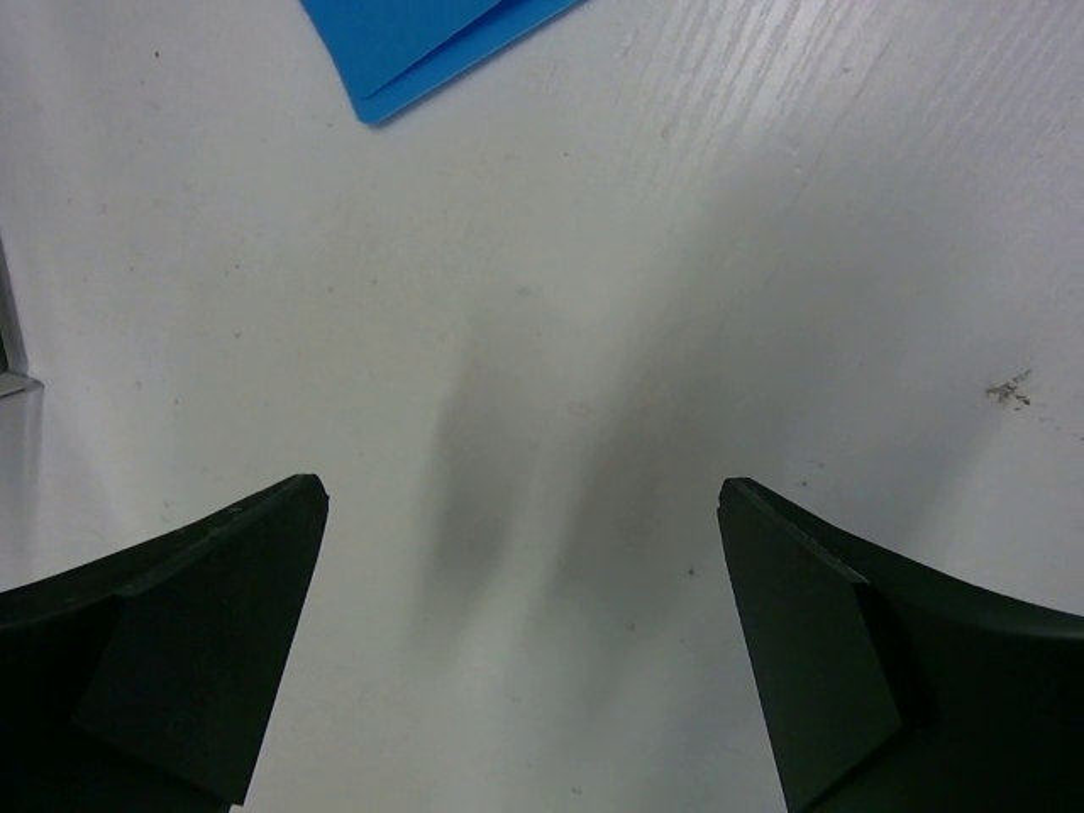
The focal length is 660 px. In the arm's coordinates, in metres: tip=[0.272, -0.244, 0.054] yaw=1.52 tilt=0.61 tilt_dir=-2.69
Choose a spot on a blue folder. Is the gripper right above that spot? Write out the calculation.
Blue folder: pixel (397, 49)
Spot straight below the gripper: (583, 412)
Gap right in the image ≈ -0.051 m
Gap up in the image ≈ 0.098 m
Image right, in the arm's axes = (cos(yaw), sin(yaw)) = (cos(1.52), sin(1.52)) = (0.051, 0.999)
Image up, in the arm's axes = (-sin(yaw), cos(yaw)) = (-0.999, 0.051)
Move = gap right × image right + gap up × image up = -0.051 × (0.051, 0.999) + 0.098 × (-0.999, 0.051) = (-0.101, -0.046) m
New position = tip + move = (0.272, -0.244) + (-0.101, -0.046) = (0.171, -0.290) m
Length of the move = √((-0.101)² + (-0.046)²) = 0.111 m
Lined up (within 0.02 m)? 0.111 ≥ 0.02, so no
